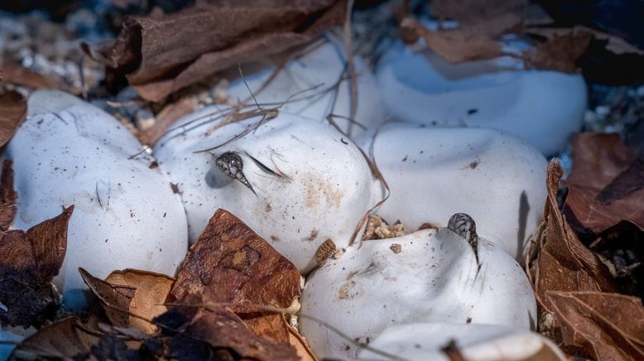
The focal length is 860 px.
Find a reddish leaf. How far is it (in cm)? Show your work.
Location: (217, 63)
Edges: (137, 91), (308, 36)
Size in the image = √((308 - 137)² + (91 - 36)²) = 180 px
Real size ≈ 2.7 cm
Depth = focal length · real size / size in the image = 860 · 2.7 / 180 = 12.9 cm
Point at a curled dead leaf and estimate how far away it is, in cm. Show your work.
Location: (564, 253)
Edges: (548, 166), (574, 290)
Size in the image = √((574 - 548)² + (290 - 166)²) = 127 px
Real size ≈ 1.6 cm
Depth = focal length · real size / size in the image = 860 · 1.6 / 127 = 10.8 cm
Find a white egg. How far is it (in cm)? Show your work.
Location: (270, 180)
Edges: (154, 146), (371, 206)
Size in the image = √((371 - 154)² + (206 - 146)²) = 225 px
Real size ≈ 3.0 cm
Depth = focal length · real size / size in the image = 860 · 3.0 / 225 = 11.5 cm
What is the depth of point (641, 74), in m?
0.140
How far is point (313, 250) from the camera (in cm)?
11.4
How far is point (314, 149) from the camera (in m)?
0.114
